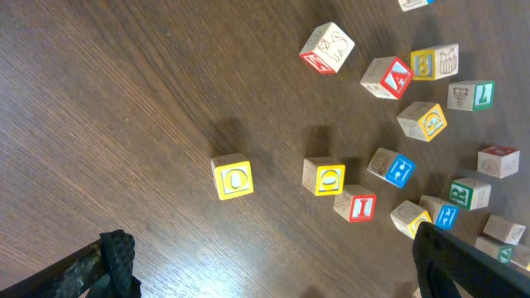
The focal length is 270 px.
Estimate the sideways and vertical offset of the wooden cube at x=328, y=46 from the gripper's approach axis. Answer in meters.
0.054 m right, 0.050 m up.
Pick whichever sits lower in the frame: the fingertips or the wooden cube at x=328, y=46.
The fingertips.
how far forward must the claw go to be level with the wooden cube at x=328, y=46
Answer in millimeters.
~173 mm.
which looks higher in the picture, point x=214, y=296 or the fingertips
The fingertips.
